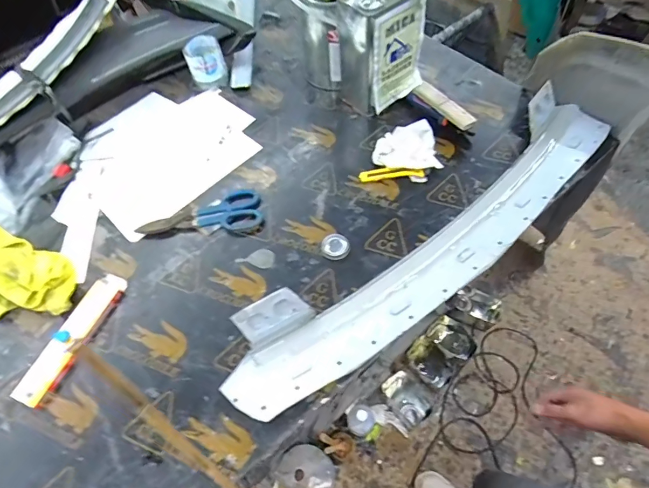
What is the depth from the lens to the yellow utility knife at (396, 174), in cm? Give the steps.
Edge pixels: (358, 176), (424, 171)
Physical size across the line of sight ~ 13.6 cm
Size in pixels = sqrt((424 - 358)**2 + (176 - 171)**2) = 66 px
Focal length ~ 410 px
Distance = focal length * physical size / size in pixels = 410 * 13.6 / 66 = 84.5 cm
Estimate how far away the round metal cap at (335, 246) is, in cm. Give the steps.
Edge pixels: (320, 246), (350, 246)
Physical size across the line of sight ~ 5.7 cm
Size in pixels = 350 - 320 = 30 px
Distance = focal length * physical size / size in pixels = 410 * 5.7 / 30 = 77.9 cm
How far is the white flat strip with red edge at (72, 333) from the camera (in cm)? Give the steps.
Edge pixels: (117, 276), (23, 404)
Physical size across the line of sight ~ 27.5 cm
Size in pixels = sqrt((117 - 23)**2 + (404 - 276)**2) = 159 px
Distance = focal length * physical size / size in pixels = 410 * 27.5 / 159 = 70.9 cm
